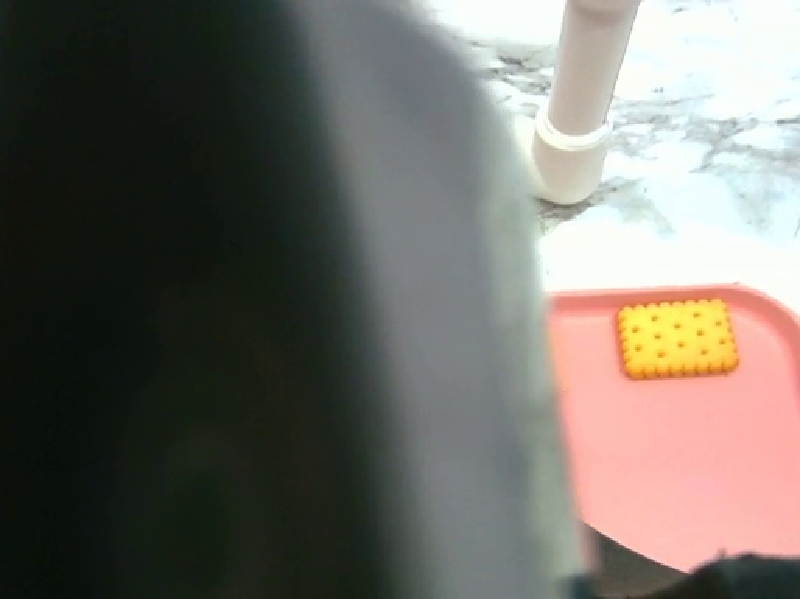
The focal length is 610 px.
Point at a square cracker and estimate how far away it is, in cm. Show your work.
Location: (677, 336)
Opposite edges: (618, 343), (733, 334)
Apparent span = sqrt((733 - 618)^2 + (343 - 334)^2) = 115 px
Real span: about 4.8 cm
Distance from the camera = focal length * real span / apparent span = 610 * 4.8 / 115 = 25.5 cm
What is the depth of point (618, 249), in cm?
29.3
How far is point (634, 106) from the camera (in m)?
0.324
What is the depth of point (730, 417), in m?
0.254
